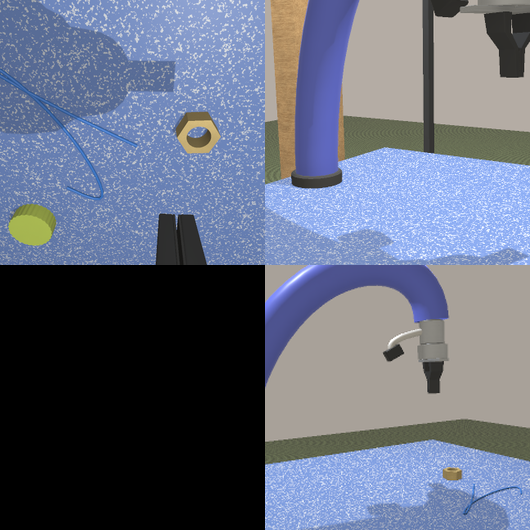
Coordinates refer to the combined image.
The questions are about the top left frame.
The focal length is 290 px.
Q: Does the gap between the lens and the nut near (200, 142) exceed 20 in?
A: No.
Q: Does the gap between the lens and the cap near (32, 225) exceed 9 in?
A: Yes.
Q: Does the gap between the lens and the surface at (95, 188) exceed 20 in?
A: No.
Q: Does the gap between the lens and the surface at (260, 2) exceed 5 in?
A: Yes.
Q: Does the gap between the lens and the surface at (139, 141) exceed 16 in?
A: No.
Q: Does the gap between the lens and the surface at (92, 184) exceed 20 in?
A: No.
